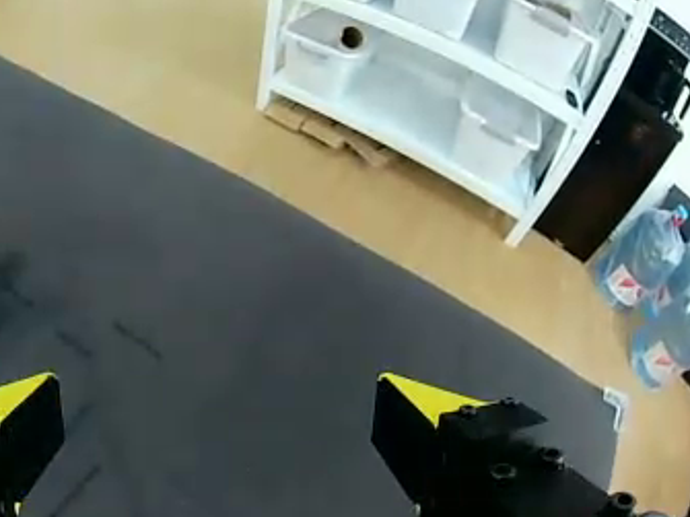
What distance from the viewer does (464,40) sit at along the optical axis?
46.55 inches

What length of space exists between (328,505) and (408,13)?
1.293 meters

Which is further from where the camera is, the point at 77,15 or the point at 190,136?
the point at 77,15

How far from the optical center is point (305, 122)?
61.88 inches

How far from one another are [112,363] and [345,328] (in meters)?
0.173

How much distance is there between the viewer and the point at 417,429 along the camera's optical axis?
0.314ft

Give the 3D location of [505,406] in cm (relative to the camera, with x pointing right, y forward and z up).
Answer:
(3.8, 9.2, -3.4)

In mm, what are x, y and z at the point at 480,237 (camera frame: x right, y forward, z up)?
(488, 1499, 66)

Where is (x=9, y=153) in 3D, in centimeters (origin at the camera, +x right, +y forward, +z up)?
(-33.9, 34.0, 10.7)

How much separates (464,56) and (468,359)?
1.077 m

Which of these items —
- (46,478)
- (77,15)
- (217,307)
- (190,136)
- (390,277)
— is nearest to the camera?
(46,478)

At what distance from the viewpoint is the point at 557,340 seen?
4.305ft

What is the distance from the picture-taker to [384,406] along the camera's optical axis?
0.372 feet

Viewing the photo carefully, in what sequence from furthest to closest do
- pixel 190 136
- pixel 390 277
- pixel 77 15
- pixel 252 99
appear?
1. pixel 77 15
2. pixel 252 99
3. pixel 190 136
4. pixel 390 277

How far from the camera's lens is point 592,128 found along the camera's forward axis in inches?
44.63

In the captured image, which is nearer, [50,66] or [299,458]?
[299,458]

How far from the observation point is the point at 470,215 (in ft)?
5.109

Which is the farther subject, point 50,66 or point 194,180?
point 50,66

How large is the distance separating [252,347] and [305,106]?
57.84 inches

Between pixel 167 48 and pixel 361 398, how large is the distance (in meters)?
2.003

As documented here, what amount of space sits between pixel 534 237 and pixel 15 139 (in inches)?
64.45

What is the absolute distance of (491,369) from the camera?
1.134ft

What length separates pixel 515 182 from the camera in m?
1.485
